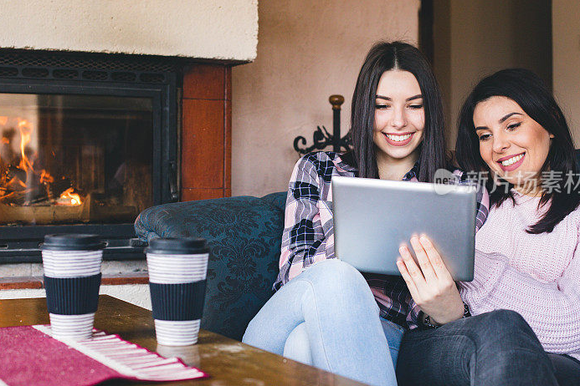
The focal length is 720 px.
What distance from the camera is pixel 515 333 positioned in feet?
3.45

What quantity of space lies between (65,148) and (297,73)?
3.52ft

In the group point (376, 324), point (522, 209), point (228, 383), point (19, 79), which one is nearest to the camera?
point (228, 383)

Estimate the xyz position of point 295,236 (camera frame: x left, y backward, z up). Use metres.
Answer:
(-0.01, -1.59, -0.10)

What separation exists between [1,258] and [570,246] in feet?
5.68

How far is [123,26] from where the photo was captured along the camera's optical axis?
227 centimetres

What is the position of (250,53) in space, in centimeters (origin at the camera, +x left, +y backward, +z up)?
(13, -242, 47)

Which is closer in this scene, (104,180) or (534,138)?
(534,138)

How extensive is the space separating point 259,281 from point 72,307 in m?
0.71

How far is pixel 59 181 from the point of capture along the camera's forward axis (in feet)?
7.97

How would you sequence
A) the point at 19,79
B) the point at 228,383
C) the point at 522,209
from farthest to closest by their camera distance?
the point at 19,79, the point at 522,209, the point at 228,383

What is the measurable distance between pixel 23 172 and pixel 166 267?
1.69m

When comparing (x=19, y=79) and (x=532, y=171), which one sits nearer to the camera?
(x=532, y=171)

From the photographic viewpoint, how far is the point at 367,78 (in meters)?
1.71

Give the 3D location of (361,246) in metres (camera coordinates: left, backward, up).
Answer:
(-0.13, -1.28, -0.10)

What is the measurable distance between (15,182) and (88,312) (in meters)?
1.60

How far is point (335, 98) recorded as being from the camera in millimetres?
2931

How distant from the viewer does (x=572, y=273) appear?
4.50 ft

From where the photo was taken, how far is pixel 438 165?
1.67 m

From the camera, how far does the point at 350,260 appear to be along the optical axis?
4.23ft

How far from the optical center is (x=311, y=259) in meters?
1.52

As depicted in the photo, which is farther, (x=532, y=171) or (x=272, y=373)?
(x=532, y=171)

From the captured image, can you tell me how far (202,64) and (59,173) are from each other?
62 cm
